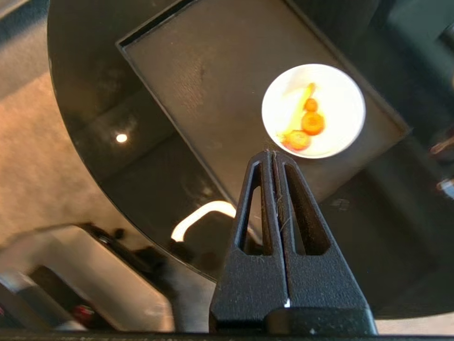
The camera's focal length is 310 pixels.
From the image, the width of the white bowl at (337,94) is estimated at 12.8 cm.
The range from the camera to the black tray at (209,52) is 45.8 cm.
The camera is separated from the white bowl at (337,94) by 39.8 cm.
